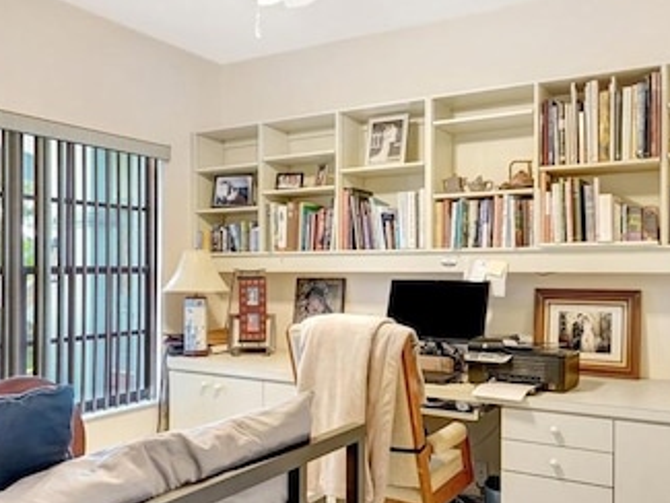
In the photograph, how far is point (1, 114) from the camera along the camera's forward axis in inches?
120

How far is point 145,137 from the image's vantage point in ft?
12.5

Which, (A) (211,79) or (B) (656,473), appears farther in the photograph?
(A) (211,79)

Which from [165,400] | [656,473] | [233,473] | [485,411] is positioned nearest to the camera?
[233,473]

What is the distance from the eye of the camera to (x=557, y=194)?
297cm

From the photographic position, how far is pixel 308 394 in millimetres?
1420

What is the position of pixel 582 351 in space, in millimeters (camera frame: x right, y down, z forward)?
(1161, 475, 3088)

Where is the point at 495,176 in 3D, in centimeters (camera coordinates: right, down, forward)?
(81, -37, 340)

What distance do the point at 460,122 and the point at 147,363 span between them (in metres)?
2.18

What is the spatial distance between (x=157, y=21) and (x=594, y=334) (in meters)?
2.72

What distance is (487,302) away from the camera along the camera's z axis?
3.22 metres

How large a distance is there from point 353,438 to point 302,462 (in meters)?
0.21

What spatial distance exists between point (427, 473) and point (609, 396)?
78 centimetres

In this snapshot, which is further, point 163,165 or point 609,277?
point 163,165

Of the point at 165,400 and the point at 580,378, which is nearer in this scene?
the point at 580,378

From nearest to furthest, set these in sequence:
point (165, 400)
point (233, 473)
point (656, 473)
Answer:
1. point (233, 473)
2. point (656, 473)
3. point (165, 400)

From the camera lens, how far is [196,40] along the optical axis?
387 centimetres

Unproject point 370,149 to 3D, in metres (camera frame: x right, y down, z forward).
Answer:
(0.19, -0.54, 3.64)

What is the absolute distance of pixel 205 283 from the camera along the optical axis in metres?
3.79

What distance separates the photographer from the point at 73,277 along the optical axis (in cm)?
337

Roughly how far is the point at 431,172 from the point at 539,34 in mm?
801

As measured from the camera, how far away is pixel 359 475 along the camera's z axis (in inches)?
56.7

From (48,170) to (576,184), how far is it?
2483 mm
